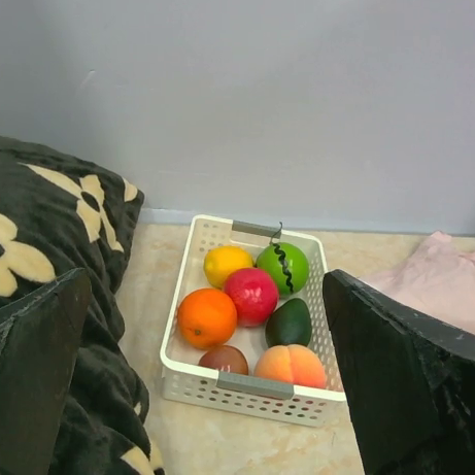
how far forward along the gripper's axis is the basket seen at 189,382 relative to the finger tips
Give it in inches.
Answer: Something like 2.9 inches.
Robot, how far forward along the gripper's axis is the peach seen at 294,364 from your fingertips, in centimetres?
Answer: 9.2 centimetres ahead.
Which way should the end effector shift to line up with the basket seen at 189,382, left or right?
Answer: Hmm, left.
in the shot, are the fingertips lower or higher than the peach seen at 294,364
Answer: The fingertips are higher in the shot.
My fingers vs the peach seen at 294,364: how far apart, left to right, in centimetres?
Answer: That's 9.9 centimetres to the right.
